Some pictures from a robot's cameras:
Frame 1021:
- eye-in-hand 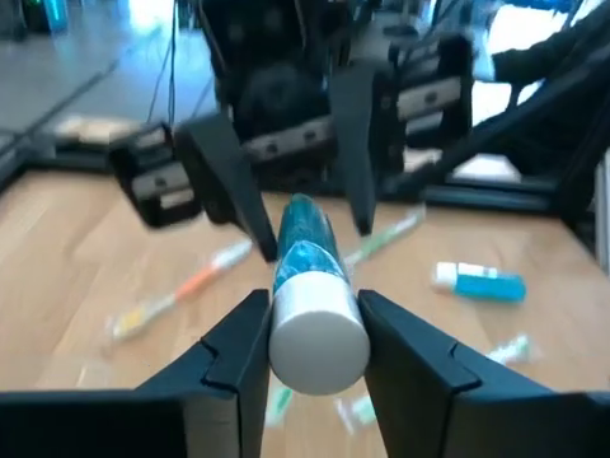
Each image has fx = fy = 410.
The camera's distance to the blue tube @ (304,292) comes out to 9 cm.
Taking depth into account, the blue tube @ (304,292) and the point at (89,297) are 34 cm apart.
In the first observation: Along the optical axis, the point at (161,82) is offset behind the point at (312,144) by 304 cm.
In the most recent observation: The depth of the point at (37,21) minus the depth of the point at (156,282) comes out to 335 cm.
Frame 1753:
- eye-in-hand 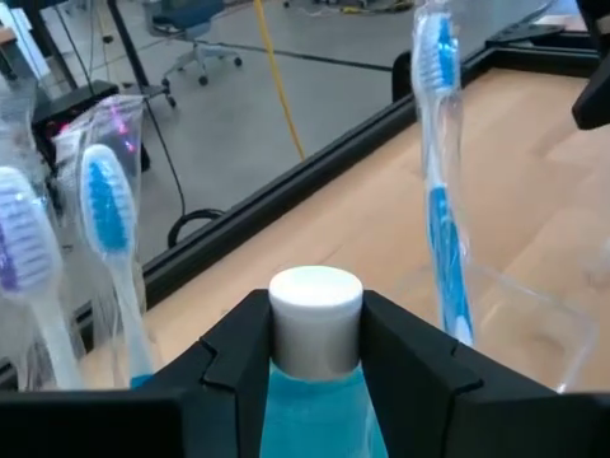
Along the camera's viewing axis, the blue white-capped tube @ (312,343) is 10 cm out.
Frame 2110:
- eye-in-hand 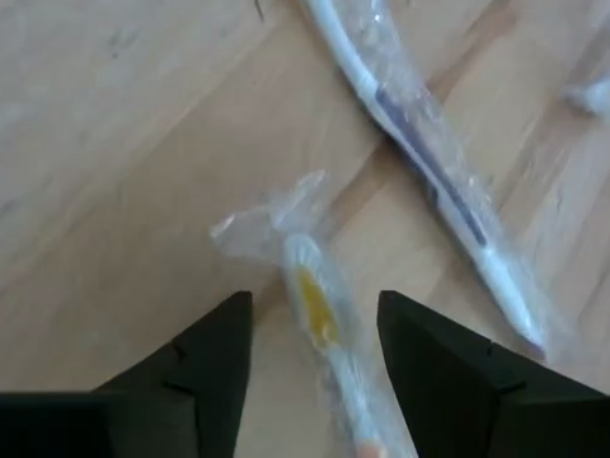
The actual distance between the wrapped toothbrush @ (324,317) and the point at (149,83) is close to 8 cm.
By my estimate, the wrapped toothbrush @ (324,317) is 12 cm from the camera.
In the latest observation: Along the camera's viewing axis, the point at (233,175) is 11 cm out.
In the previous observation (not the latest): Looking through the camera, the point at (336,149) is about 37 cm away.
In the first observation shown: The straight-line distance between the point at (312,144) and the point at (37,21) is 477 cm.
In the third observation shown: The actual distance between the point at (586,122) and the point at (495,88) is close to 6 cm.
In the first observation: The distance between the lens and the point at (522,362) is 37 cm.
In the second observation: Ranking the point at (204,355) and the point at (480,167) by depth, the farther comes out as the point at (480,167).
